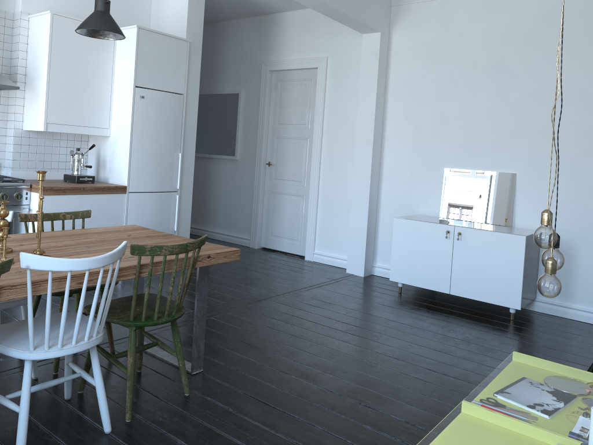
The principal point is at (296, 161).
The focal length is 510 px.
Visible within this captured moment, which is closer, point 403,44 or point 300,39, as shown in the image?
point 403,44

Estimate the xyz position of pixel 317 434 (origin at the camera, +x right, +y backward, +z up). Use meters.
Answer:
(0.09, -2.35, -1.25)

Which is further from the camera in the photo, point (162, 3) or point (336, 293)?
point (162, 3)

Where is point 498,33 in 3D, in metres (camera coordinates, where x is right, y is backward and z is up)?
(1.95, -4.93, 1.24)

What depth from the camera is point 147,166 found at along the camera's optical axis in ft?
16.0

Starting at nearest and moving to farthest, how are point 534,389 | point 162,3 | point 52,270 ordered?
point 52,270, point 162,3, point 534,389

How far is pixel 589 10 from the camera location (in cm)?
446

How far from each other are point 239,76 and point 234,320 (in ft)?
13.1

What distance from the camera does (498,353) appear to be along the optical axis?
3518mm

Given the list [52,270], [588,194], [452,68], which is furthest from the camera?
[452,68]

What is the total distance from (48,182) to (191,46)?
1949 millimetres

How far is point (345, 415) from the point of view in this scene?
2.54 metres

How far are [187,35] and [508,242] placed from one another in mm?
3666

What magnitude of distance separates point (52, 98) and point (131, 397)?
300 cm

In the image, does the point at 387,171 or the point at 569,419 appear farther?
the point at 569,419

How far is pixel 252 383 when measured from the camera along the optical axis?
2.81 metres

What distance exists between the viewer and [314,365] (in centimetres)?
311

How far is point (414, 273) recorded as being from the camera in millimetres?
4786

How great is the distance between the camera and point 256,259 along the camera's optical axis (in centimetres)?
607

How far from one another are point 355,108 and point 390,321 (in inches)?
104

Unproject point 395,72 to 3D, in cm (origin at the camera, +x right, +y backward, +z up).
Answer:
(109, -559, 98)

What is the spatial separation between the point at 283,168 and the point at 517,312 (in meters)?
3.20

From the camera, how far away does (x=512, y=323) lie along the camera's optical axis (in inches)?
166
